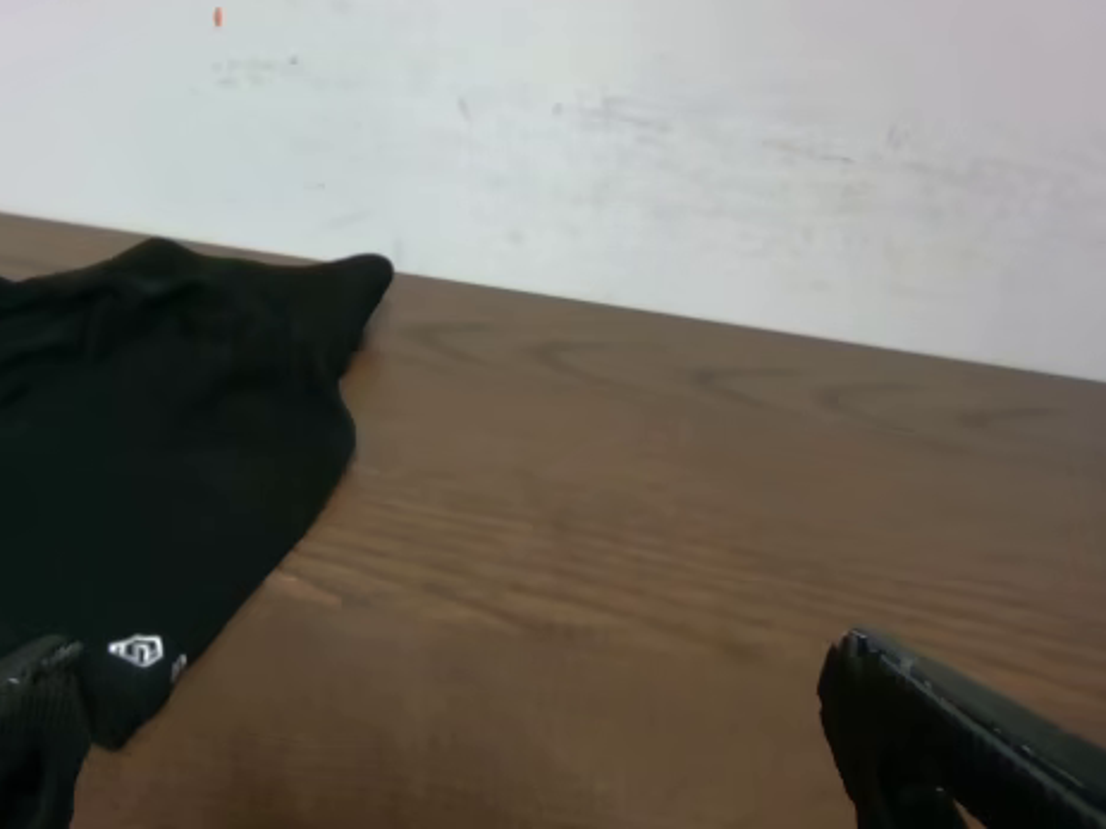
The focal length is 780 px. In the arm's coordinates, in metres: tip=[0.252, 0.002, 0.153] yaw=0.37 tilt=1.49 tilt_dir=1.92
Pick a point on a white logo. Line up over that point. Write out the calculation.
White logo: pixel (139, 651)
Spot straight below the gripper: below the image
Error right in the image ≈ -0.089 m
Error up in the image ≈ 0.126 m
Image right, in the arm's axes = (cos(yaw), sin(yaw)) = (cos(0.37), sin(0.37)) = (0.932, 0.362)
Image up, in the arm's axes = (-sin(yaw), cos(yaw)) = (-0.362, 0.932)
Move = error right × image right + error up × image up = -0.089 × (0.932, 0.362) + 0.126 × (-0.362, 0.932) = (-0.129, 0.085) m
New position = tip + move = (0.252, 0.002) + (-0.129, 0.085) = (0.123, 0.087) m
Distance to move = √((-0.129)² + 0.085²) = 0.154 m
Lined up before moving (within 0.02 m)? 0.154 ≥ 0.02, so no
